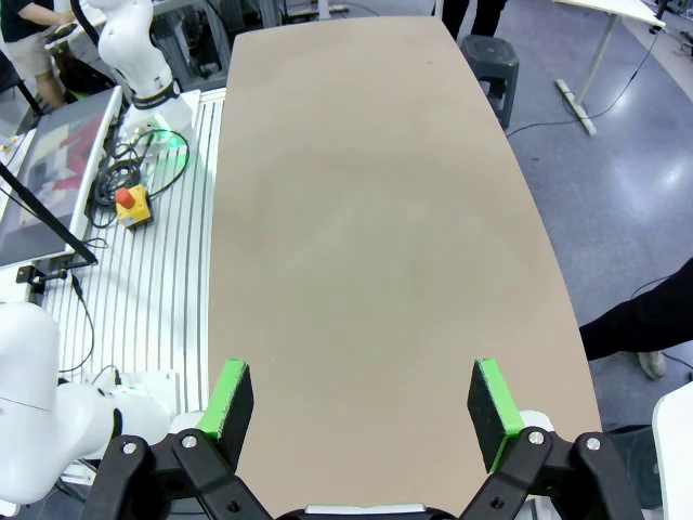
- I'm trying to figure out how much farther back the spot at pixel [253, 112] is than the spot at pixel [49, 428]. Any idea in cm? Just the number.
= 47.6
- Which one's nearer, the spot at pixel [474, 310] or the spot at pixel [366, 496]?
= spot at pixel [366, 496]
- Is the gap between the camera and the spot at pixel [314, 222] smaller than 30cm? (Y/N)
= N
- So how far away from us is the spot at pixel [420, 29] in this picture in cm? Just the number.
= 93.8
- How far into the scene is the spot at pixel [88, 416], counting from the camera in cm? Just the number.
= 42.4
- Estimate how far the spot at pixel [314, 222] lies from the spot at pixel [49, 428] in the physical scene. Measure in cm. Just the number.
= 51.8
